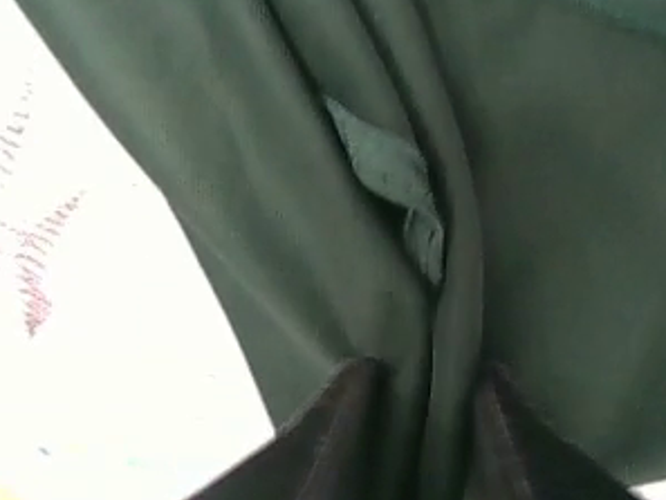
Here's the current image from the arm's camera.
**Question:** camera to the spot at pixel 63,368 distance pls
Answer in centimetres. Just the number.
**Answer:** 20.8

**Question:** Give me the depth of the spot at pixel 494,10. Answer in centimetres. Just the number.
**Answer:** 13.3

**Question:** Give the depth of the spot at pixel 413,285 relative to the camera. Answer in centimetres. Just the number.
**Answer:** 14.2

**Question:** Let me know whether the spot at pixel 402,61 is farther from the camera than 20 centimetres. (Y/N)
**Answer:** N.

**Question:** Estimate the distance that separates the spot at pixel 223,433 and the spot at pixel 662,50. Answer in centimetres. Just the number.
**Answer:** 12.2

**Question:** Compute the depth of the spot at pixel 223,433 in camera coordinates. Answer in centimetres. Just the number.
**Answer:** 19.5

